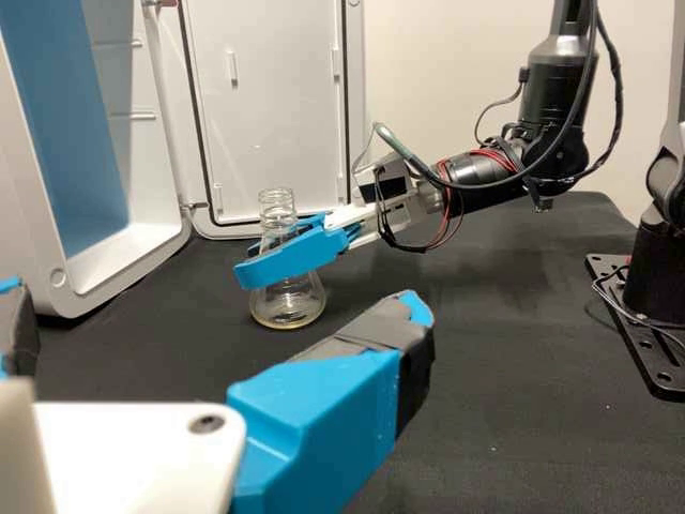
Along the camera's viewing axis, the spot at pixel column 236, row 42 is 63.5 cm out.
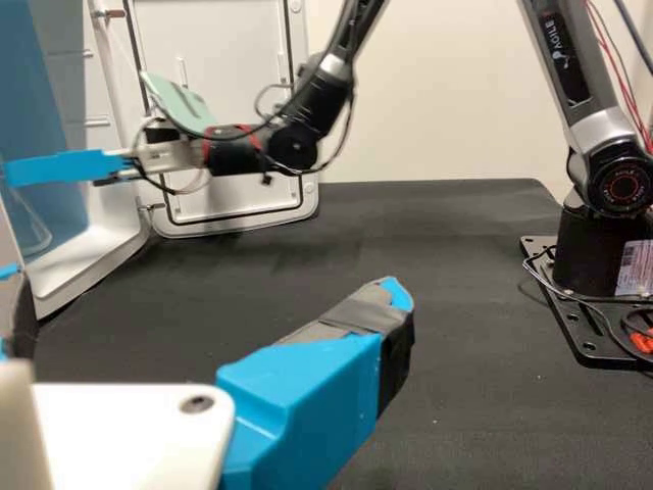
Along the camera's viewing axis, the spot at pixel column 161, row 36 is 62.3 cm out.
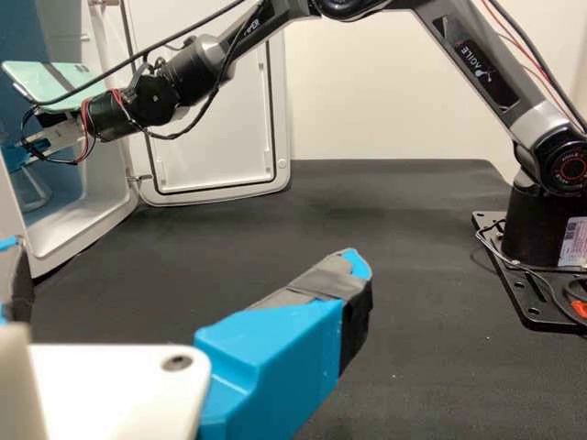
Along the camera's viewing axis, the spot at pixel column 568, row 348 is 35.9 cm out.
